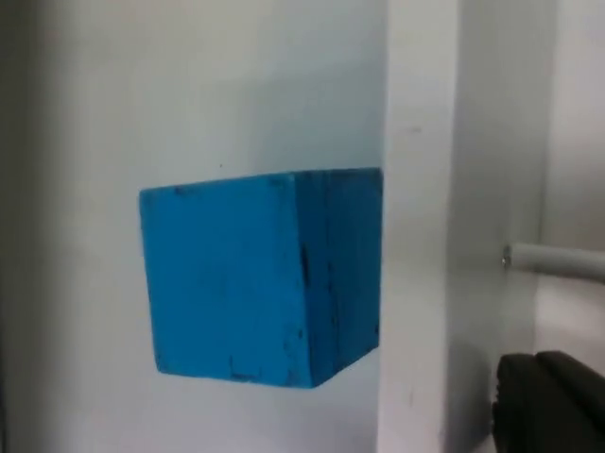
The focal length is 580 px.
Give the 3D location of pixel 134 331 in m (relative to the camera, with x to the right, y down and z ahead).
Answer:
(-0.067, 0.037, 0.226)

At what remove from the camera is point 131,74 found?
0.220m

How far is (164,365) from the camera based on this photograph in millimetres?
145

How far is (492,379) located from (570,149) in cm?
6.3

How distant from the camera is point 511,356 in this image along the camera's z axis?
11.6cm

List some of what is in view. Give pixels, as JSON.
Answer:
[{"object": "drawer handle", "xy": [558, 261]}, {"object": "block", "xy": [260, 275]}]

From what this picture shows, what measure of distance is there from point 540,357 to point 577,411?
23 millimetres

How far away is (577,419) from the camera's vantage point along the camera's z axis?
0.090m

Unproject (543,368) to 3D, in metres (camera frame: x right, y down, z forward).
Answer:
(0.044, 0.025, 0.109)

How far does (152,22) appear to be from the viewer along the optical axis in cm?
21.8

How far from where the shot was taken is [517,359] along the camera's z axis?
0.373ft

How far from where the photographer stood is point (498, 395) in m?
0.118

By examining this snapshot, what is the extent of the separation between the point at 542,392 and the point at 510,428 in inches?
0.52

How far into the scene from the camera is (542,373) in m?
0.106
